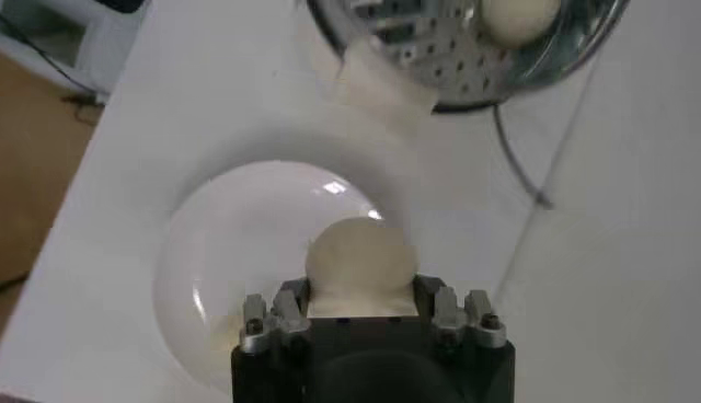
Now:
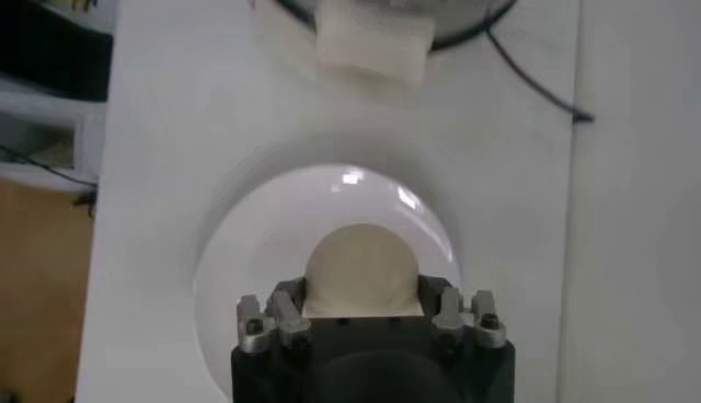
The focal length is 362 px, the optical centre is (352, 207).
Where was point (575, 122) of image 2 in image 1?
[537, 203]
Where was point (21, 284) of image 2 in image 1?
out of view
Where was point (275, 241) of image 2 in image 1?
[249, 217]
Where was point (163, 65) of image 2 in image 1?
[202, 26]
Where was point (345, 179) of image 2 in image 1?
[328, 186]
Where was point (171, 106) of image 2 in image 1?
[197, 66]
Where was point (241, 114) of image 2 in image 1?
[257, 96]
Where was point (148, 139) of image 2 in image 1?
[166, 88]
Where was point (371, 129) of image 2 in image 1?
[366, 150]
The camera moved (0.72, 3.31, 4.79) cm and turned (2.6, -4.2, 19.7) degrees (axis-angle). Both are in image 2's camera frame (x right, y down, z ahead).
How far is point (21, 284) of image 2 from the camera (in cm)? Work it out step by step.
Same point in image 1: out of view, so can't triangulate
Depth by eye ≈ 105.0 cm
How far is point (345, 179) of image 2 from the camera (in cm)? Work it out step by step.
Same point in image 1: (328, 186)
Lens distortion: small
With the camera's turn undone = (328, 186) rotated by (-2.6, 4.2, -19.7) degrees = (351, 207)
Shift in y = 207 − 179 = 28 px
Pixels from centre = 207 − 207 = 0 px
Depth = (focal length × move down − pixels from centre × move ahead) / shift = (362 × 3.31 − 0 × 4.79) / 28 = (1198.22 − 0) / 28 = 1198.22 / 28 = 42.8 cm
